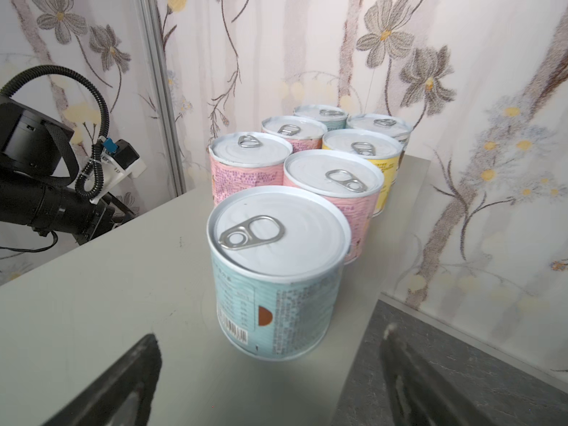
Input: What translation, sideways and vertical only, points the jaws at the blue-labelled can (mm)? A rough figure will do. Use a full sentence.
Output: Relative to where the gripper currently aims, the blue-labelled can lies 4 mm right and 16 mm up.
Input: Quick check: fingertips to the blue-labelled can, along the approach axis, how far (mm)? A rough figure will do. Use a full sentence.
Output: Measured along the approach axis, the fingertips are short of the blue-labelled can by 21 mm.
